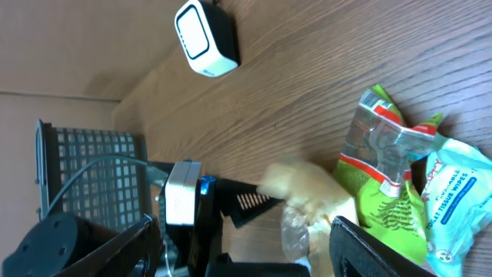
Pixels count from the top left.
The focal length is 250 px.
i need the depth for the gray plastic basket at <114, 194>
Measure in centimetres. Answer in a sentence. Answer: The gray plastic basket at <114, 194> is at a depth of 73.2 cm.
